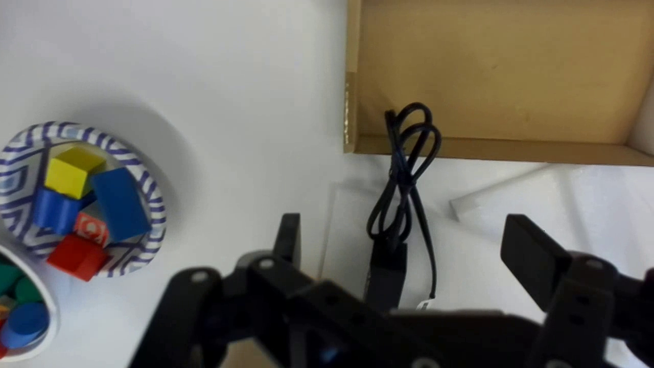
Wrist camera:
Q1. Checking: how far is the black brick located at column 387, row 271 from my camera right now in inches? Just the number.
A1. 11

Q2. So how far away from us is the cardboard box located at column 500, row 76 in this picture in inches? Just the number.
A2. 11

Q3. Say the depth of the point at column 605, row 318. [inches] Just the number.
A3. 3

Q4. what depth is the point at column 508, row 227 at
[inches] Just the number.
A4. 6

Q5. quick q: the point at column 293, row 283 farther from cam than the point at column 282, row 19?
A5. No.

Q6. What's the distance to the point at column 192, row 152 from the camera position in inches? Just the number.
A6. 13

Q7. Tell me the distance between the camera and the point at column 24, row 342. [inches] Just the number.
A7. 14

